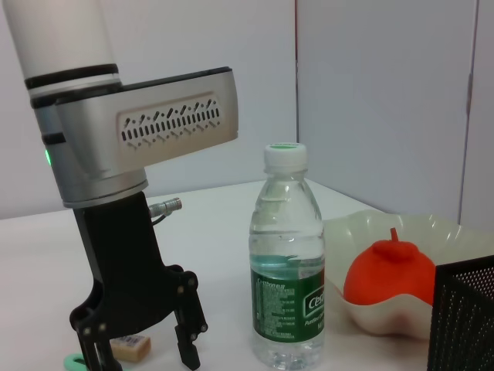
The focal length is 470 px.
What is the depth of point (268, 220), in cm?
35.1
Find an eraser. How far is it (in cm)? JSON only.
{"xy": [132, 350], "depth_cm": 38.8}
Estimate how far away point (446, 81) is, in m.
0.58
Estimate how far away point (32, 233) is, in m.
0.70
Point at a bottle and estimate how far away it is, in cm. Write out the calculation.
Location: (287, 263)
Edges: (250, 258), (324, 255)
Apparent size = sqrt((324 - 250)**2 + (258 - 255)**2) = 74 px
True size ~ 5.7 cm
Distance = focal length * true size / apparent size = 470 * 5.7 / 74 = 36.2 cm
